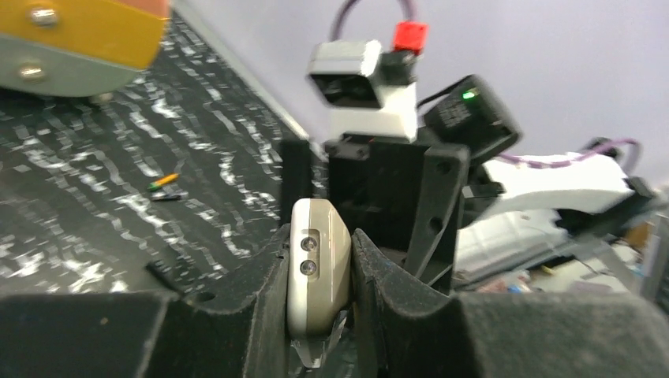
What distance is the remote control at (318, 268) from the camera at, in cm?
Roughly 11.2 centimetres from the viewpoint.
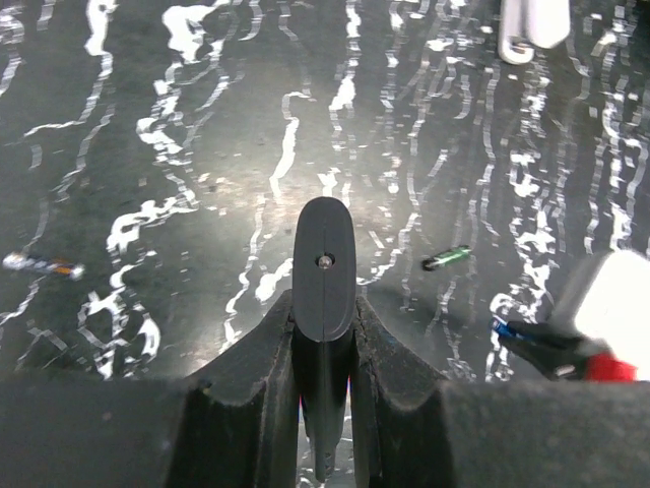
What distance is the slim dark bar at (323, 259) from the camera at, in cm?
Roughly 10.1 centimetres from the viewpoint.
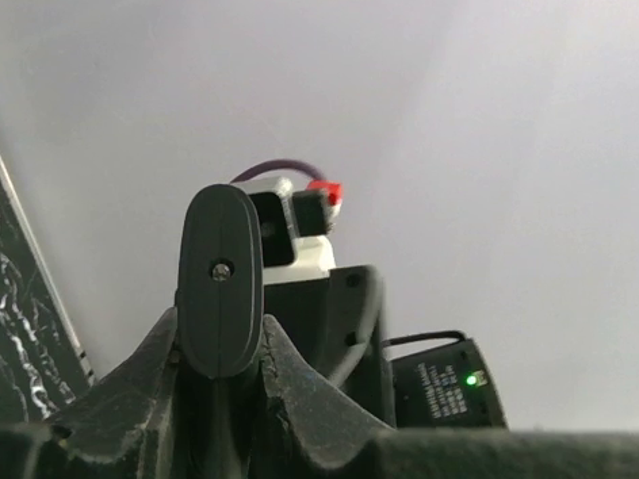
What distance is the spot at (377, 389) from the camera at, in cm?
Roughly 24.4 centimetres from the viewpoint.
